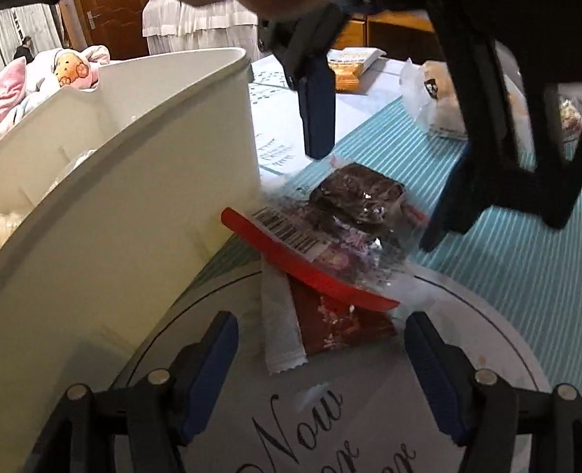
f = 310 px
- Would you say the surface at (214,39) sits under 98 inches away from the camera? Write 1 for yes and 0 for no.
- 1
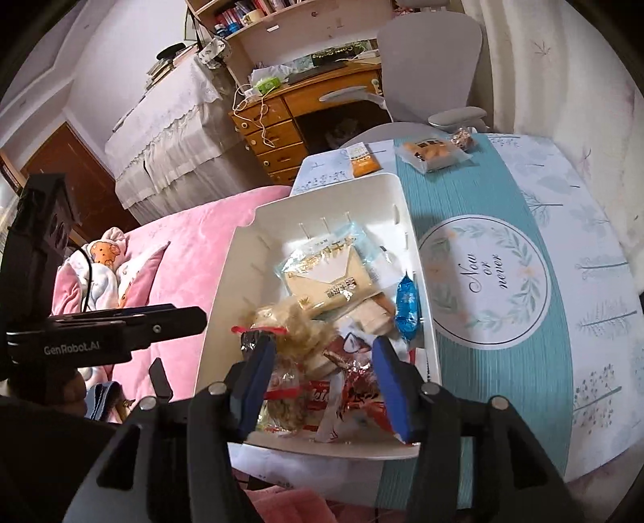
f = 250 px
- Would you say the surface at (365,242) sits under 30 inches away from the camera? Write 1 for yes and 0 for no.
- 1
